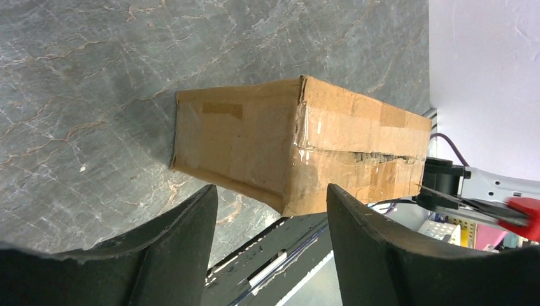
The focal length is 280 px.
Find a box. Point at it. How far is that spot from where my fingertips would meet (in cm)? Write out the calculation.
Where the fingertips would meet: pixel (270, 188), depth ≈ 14.9 cm
Box: pixel (280, 137), depth ≈ 15.3 cm
Ahead = object depth - fingertip depth = 15.3 - 14.9 = 0.4 cm
Right of the fingertips ≈ 0.5 cm
Down from the fingertips ≈ -2.8 cm
Straight-line distance = √(ahead² + right² + down²) = √(0.4² + 0.5² + (-2.8)²) = 2.9 cm
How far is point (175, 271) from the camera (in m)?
0.084
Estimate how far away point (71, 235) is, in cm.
22.4
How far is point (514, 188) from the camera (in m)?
0.395
